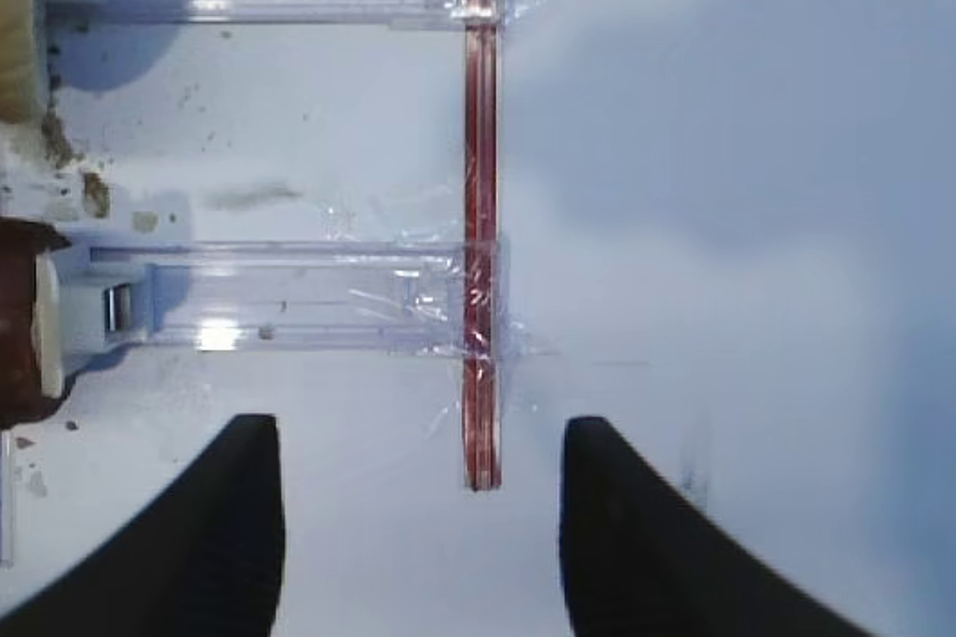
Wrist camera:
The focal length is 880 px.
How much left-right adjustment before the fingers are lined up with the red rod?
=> Right 0.8 inches
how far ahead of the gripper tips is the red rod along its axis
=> 6.2 inches
